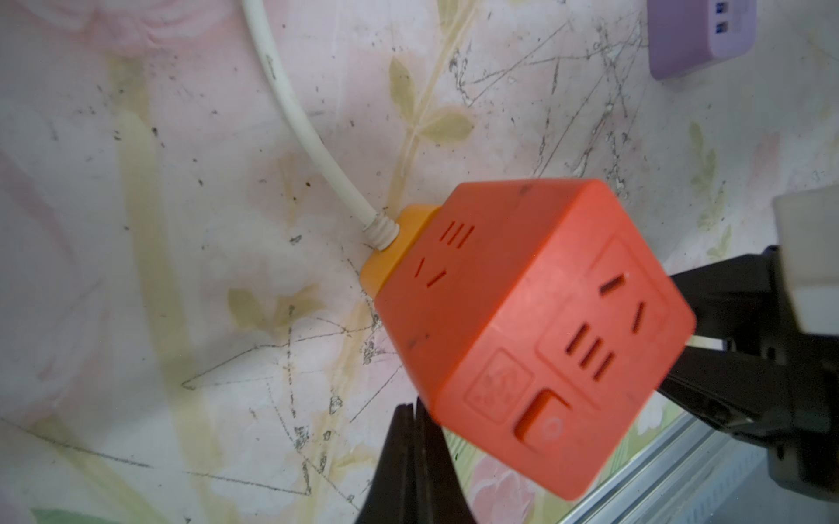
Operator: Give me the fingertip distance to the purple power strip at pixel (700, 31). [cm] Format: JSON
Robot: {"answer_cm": 24.7}
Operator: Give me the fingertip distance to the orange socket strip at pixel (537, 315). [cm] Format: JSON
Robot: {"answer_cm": 5.7}
